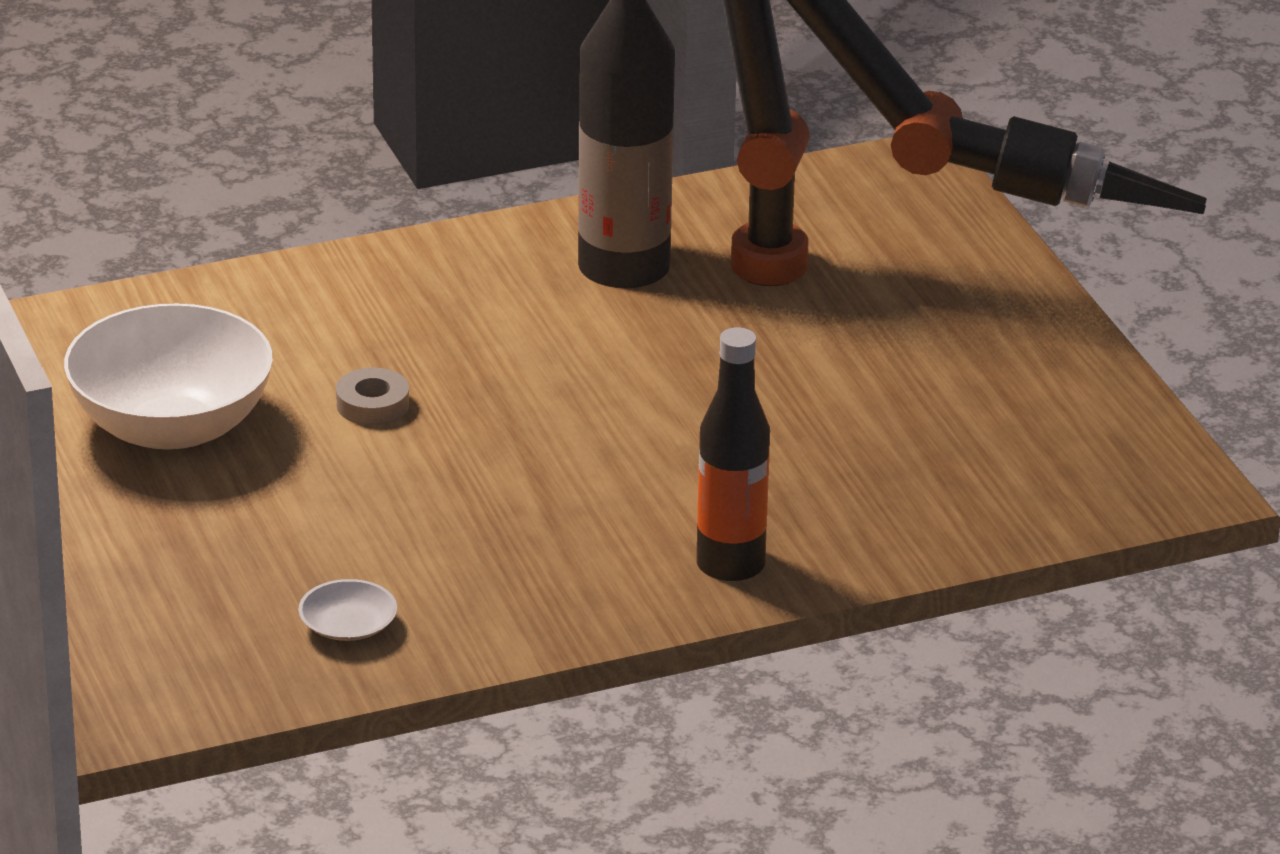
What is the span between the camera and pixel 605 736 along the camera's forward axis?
5387 millimetres

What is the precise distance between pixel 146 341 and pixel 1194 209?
96.4 centimetres

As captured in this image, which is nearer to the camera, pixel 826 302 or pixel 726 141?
pixel 826 302

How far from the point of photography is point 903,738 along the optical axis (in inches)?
212.31

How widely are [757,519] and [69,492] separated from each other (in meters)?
0.616

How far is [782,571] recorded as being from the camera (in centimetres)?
407.4

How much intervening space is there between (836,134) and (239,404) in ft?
8.100

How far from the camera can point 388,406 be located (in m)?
4.244

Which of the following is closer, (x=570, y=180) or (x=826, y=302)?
(x=826, y=302)

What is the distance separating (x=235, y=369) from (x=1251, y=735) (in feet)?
5.281

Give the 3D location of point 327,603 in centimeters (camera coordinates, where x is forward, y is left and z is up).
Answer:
(401.4, 26.6, -15.0)

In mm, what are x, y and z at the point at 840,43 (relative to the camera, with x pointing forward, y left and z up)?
(4297, -183, 350)

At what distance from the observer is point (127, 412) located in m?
4.140

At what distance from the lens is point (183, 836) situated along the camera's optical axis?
17.143 ft

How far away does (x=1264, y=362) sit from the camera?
605.9 centimetres

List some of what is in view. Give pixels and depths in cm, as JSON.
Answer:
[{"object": "bowl", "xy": [169, 373], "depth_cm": 429.1}]

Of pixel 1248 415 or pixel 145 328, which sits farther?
pixel 1248 415

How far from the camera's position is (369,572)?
159.95 inches
